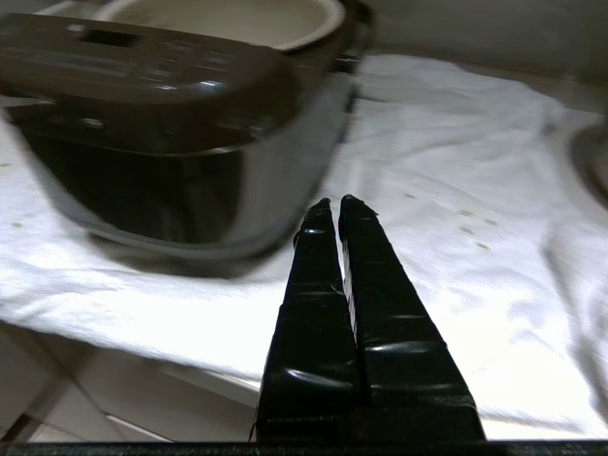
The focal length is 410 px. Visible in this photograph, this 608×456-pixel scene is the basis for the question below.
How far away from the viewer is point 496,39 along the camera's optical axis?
624 mm

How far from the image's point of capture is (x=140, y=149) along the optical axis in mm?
253

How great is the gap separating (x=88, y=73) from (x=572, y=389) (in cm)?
39.2

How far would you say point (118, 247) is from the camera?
399mm

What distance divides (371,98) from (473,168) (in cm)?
18.2

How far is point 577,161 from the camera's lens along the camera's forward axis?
1.718 feet

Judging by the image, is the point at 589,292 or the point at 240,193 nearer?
the point at 240,193

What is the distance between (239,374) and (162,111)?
0.197 meters

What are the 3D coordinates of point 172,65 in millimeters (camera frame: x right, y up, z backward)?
(-81, 99, -250)

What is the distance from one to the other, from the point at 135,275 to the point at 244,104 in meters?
0.203

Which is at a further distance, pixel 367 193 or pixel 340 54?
pixel 367 193

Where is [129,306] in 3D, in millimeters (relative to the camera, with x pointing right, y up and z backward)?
(-149, -67, -349)

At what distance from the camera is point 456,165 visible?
1.618 ft

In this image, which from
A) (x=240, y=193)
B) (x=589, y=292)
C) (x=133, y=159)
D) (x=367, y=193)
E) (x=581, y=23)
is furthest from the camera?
(x=581, y=23)

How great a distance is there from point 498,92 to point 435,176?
0.205m

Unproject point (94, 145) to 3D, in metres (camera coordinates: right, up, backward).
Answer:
(-0.133, 0.052, -0.259)

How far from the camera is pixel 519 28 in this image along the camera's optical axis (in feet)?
1.985

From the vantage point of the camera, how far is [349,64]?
1.225 ft

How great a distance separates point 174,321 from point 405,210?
0.252 meters

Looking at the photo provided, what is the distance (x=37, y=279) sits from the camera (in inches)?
14.66

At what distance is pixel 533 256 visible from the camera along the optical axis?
15.33 inches

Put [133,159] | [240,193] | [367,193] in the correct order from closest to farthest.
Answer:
[133,159] < [240,193] < [367,193]
